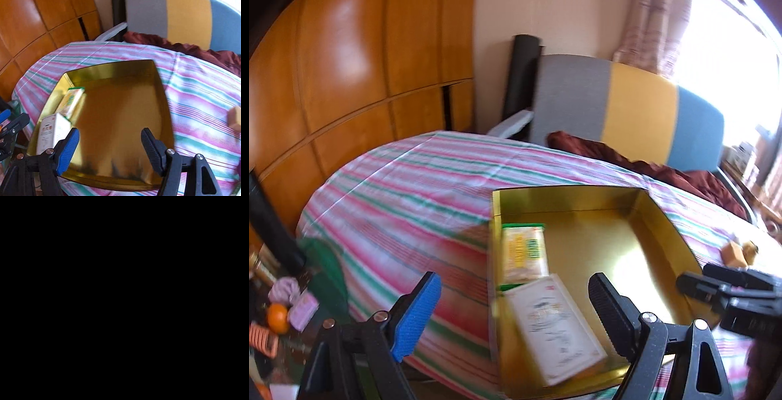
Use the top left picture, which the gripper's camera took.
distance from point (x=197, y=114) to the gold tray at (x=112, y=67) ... 25.0cm
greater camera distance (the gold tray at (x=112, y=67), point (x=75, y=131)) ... the gold tray at (x=112, y=67)
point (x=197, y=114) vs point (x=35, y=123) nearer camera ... point (x=197, y=114)
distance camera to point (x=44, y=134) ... 16.8cm
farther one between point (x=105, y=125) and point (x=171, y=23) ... point (x=171, y=23)
